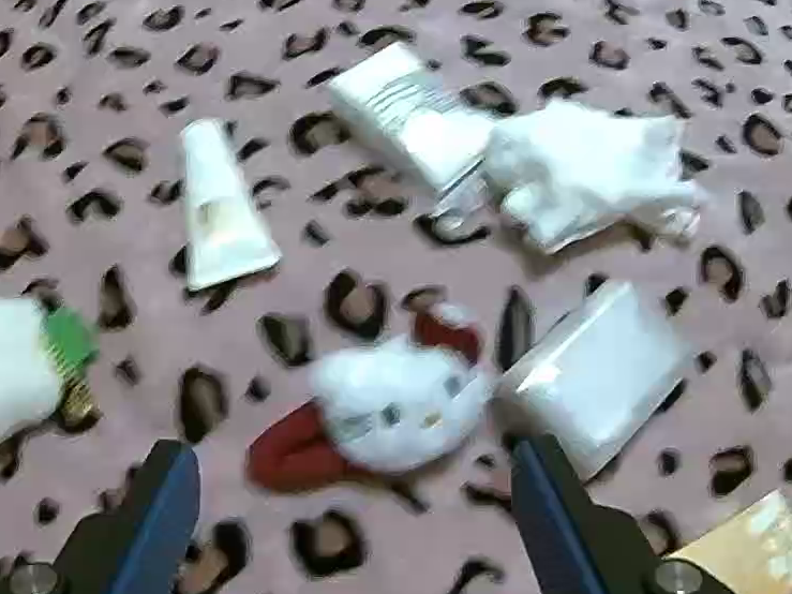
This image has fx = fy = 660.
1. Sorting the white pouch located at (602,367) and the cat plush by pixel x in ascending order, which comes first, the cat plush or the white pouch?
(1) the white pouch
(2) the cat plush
(2)
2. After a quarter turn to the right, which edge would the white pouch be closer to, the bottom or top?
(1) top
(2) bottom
(2)
